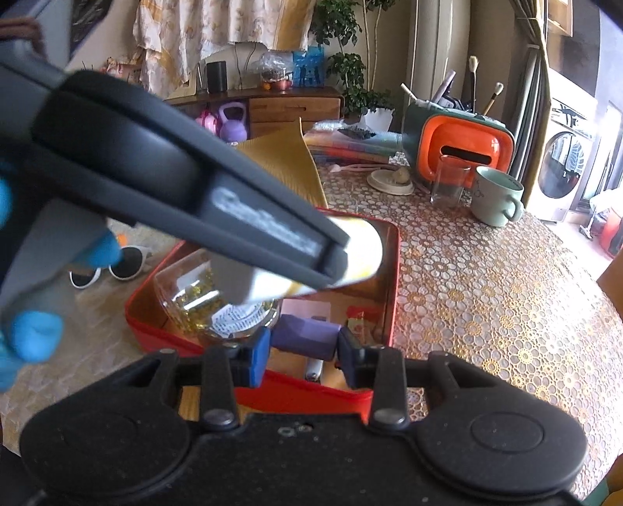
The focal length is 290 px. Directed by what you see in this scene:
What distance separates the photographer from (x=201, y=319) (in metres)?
0.189

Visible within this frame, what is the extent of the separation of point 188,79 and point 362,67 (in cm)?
107.8

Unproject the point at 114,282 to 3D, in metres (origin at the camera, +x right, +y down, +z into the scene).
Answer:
(-0.224, 0.020, 0.287)

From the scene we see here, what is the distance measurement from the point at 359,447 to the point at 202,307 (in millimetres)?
164

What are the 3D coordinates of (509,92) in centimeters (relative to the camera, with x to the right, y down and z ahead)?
(103.1, -87.3, 99.3)

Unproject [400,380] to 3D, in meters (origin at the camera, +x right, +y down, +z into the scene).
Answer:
(0.026, 0.031, 0.072)

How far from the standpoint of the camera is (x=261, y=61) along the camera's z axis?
136.8 cm

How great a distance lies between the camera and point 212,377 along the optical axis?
0.072m

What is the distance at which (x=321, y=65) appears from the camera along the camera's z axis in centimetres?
153.0

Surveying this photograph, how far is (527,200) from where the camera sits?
1.155 m

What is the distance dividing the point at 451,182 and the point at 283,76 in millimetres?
1441

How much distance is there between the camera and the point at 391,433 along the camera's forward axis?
0.052 metres

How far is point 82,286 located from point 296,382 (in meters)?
0.291

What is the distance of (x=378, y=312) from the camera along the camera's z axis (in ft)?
0.790

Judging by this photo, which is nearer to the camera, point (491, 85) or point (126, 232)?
point (126, 232)

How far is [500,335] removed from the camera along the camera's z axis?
0.803ft

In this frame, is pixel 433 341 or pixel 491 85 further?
pixel 491 85

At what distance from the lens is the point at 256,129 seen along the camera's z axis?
151.1 cm

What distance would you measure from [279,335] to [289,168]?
425mm

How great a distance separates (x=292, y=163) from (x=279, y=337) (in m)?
0.437

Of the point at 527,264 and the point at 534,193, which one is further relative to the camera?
the point at 534,193

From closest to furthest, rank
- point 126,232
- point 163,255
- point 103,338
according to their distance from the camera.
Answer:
point 103,338 → point 163,255 → point 126,232

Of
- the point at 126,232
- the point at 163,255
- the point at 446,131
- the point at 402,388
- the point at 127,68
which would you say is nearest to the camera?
the point at 402,388
